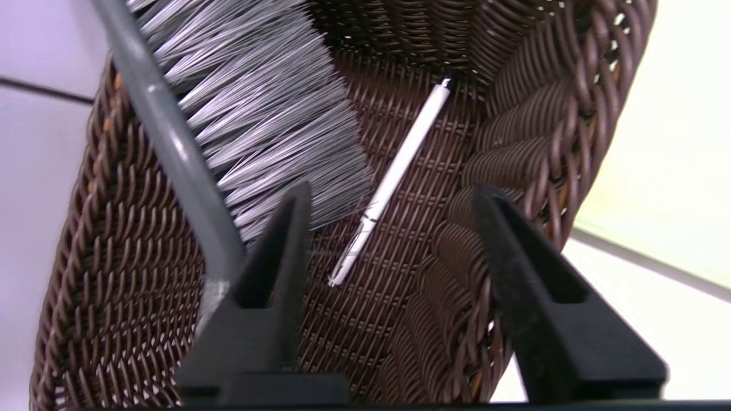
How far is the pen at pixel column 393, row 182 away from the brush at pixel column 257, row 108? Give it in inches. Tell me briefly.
~4.2 inches

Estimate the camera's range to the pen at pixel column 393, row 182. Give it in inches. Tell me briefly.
I'd say 8.6 inches.

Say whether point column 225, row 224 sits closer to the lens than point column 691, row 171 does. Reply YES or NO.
YES

